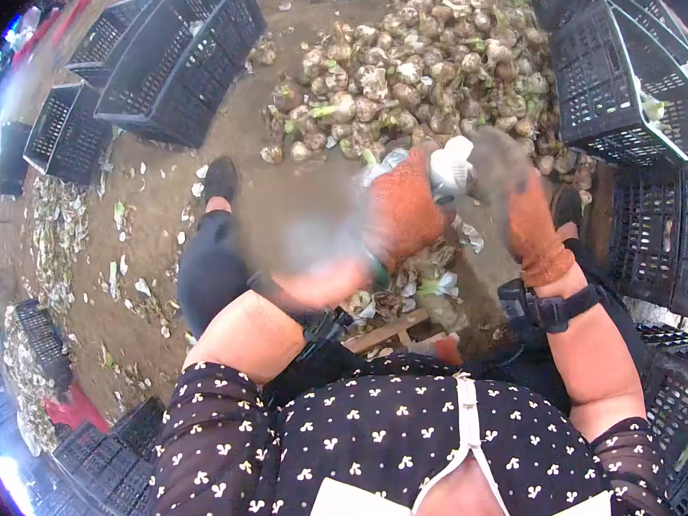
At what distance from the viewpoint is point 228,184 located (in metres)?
0.636

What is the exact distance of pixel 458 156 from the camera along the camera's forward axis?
9.70 inches

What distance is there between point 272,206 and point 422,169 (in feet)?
1.549

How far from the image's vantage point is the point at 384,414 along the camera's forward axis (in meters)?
0.179

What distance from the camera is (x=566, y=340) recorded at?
20.0cm

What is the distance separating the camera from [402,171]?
25.2 cm

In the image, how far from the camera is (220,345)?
0.210 metres

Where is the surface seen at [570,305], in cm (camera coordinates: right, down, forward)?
(20.1, 4.3, 19.2)

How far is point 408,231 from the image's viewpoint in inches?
9.65

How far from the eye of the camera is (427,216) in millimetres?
248

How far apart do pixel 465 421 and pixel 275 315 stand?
17.2 cm

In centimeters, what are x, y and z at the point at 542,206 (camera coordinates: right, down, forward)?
(17.1, -4.7, 20.1)

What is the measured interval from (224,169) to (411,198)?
21.70 inches

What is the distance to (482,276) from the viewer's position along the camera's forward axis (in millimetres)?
587

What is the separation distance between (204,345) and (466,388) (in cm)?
22.3

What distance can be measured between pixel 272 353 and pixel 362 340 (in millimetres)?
411

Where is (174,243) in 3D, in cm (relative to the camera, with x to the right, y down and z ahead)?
(-46.4, -4.0, 67.1)
